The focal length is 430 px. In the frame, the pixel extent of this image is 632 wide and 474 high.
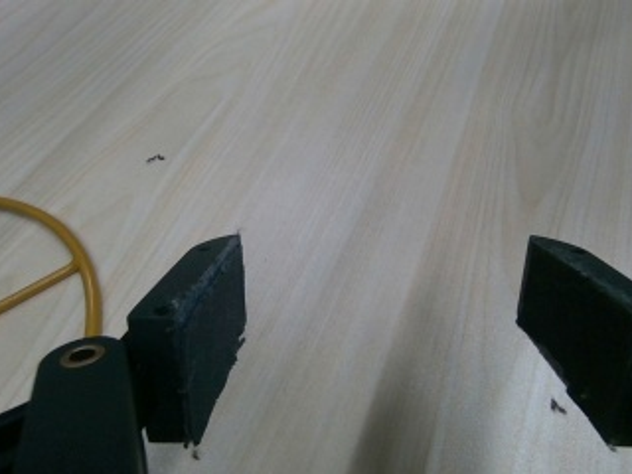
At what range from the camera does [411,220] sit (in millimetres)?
180

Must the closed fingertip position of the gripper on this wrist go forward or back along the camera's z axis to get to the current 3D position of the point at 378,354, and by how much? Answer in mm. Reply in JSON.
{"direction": "forward", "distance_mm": 39}

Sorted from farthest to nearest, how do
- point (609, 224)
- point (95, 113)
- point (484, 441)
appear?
point (95, 113) > point (609, 224) > point (484, 441)

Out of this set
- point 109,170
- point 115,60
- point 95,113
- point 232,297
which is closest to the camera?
point 232,297

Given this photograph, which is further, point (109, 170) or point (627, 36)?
point (627, 36)

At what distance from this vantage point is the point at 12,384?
0.157m

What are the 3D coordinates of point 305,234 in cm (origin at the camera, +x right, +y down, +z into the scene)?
(-0.4, -0.1, 18.1)

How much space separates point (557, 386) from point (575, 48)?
0.194 meters

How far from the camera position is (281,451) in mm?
138

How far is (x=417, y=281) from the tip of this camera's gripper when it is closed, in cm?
5.8

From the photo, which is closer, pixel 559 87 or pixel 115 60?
pixel 559 87

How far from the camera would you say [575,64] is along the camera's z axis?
0.225 metres

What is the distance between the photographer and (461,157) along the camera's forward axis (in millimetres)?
196

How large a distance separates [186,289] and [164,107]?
179 millimetres

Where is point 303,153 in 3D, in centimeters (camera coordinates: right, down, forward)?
(-0.6, -4.0, 20.5)

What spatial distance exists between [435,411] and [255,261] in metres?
0.088

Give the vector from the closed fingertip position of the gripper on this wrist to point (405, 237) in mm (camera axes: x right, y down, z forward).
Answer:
(20, -7, 63)

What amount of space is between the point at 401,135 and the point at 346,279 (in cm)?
8.2

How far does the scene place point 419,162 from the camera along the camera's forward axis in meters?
0.196

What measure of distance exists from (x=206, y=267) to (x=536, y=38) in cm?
24.7

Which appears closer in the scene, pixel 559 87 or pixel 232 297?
pixel 232 297

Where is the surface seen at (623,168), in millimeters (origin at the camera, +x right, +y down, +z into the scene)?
(140, -31, 186)

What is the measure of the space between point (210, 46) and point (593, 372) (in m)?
0.252

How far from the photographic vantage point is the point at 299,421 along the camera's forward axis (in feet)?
0.467

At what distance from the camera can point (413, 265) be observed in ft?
0.554

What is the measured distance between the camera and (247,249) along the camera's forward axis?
179mm

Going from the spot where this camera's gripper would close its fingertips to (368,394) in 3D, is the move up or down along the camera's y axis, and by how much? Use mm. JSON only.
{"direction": "down", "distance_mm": 46}
